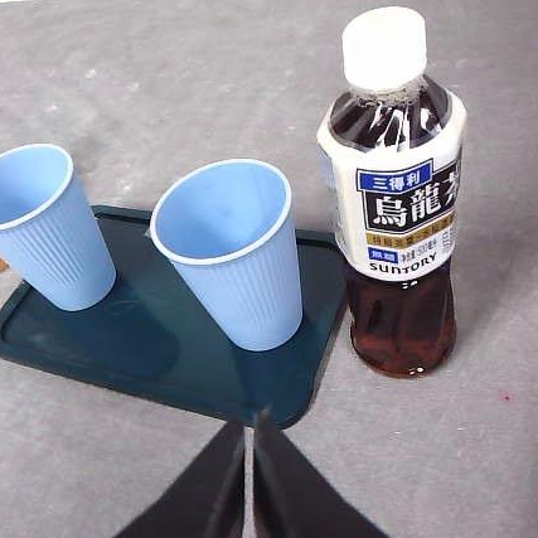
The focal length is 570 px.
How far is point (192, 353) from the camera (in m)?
0.394
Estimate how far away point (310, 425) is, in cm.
34.4
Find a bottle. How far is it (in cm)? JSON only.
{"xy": [391, 135], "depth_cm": 22.4}
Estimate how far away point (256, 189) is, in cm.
35.1
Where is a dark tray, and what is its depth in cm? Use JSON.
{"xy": [148, 343], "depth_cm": 40.9}
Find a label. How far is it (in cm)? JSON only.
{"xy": [396, 195], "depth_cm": 23.6}
